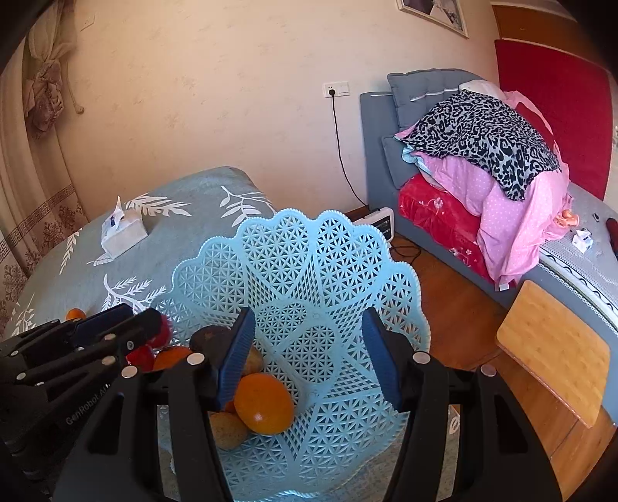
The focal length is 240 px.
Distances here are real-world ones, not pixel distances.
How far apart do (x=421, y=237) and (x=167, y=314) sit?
4.474 feet

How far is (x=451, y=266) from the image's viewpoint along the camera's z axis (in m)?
1.138

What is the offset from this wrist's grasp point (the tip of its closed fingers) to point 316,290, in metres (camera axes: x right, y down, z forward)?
(0.008, -0.005, 0.073)

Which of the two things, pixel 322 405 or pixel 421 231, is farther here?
pixel 421 231

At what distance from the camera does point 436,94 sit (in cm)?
112.2

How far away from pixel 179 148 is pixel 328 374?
3.973 ft

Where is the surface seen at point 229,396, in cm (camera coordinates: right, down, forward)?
(-2.8, 5.1, 7.1)

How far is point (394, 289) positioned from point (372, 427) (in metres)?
0.084

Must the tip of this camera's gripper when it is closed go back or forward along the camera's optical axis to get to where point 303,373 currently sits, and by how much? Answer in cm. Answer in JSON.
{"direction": "forward", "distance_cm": 2.9}

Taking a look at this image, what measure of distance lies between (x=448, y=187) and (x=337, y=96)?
818 mm

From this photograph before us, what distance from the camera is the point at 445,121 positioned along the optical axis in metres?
1.025

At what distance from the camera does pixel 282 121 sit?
1.144 metres

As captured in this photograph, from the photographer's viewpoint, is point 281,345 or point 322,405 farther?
point 281,345

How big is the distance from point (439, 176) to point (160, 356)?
129.0 cm

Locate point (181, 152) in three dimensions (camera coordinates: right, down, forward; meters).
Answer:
(-0.622, -0.502, 0.991)

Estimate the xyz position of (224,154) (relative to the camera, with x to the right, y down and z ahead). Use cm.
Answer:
(-42.3, -51.0, 110.1)

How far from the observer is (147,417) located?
50mm

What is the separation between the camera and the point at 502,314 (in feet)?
2.837

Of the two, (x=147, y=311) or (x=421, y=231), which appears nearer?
(x=147, y=311)

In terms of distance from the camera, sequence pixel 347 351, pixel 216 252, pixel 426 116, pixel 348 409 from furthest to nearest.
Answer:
pixel 426 116 → pixel 216 252 → pixel 347 351 → pixel 348 409

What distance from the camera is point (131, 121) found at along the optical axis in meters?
0.780

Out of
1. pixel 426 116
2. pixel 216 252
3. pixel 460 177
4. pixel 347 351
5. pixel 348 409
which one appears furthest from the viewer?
pixel 426 116

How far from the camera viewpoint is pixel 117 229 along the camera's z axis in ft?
1.093

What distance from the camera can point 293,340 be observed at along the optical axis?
0.180 metres

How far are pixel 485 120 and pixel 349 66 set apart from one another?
0.847m

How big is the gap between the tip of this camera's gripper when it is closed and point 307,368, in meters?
0.057

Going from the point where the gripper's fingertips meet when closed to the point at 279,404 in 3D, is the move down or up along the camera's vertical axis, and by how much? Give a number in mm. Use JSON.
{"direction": "down", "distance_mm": 54}
